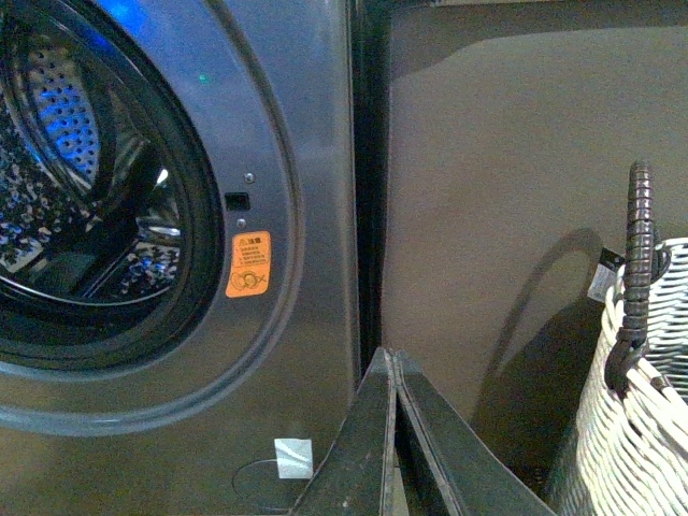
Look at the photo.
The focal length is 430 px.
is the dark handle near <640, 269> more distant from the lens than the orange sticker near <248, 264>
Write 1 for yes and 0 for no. 0
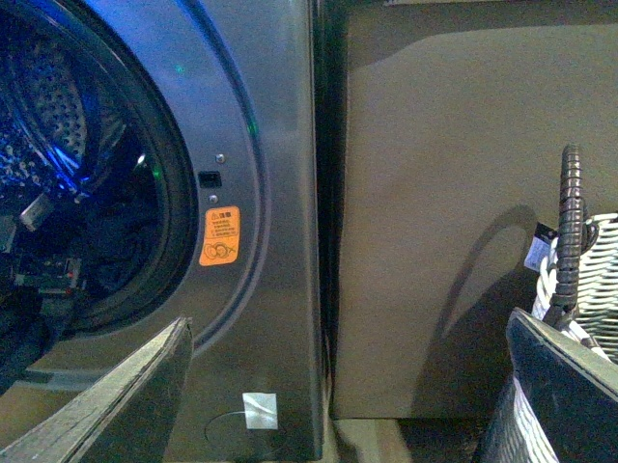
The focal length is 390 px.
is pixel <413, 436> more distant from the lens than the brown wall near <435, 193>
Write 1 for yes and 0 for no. 1
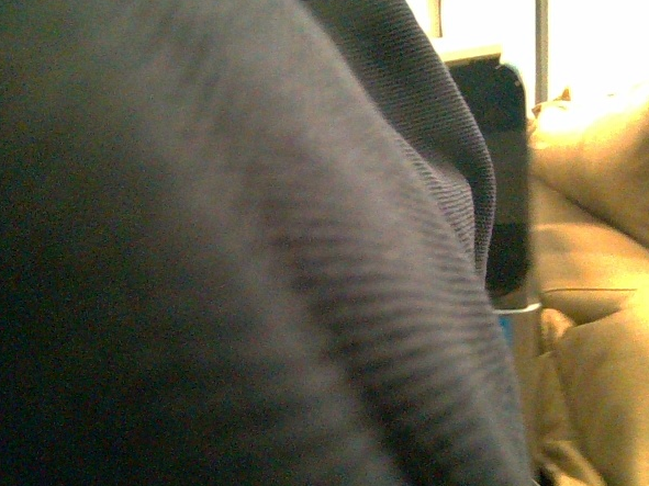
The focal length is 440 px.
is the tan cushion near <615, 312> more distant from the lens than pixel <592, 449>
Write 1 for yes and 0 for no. 1
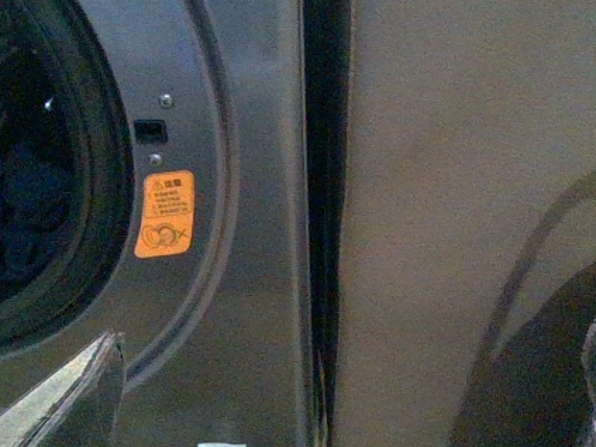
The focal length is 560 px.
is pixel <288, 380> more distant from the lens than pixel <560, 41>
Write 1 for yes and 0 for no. 1
